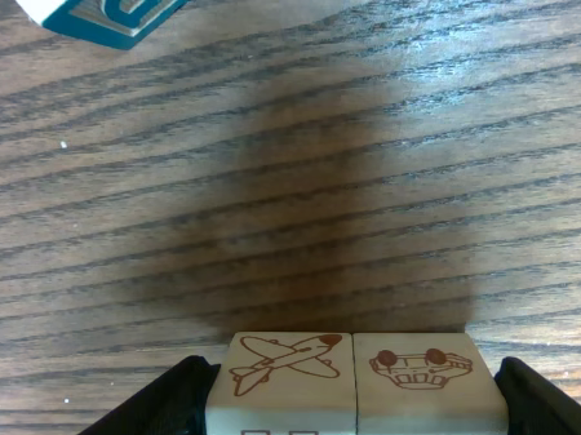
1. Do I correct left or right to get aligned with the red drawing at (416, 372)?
right
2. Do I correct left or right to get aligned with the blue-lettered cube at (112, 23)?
left
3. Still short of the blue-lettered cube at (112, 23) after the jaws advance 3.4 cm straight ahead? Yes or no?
no
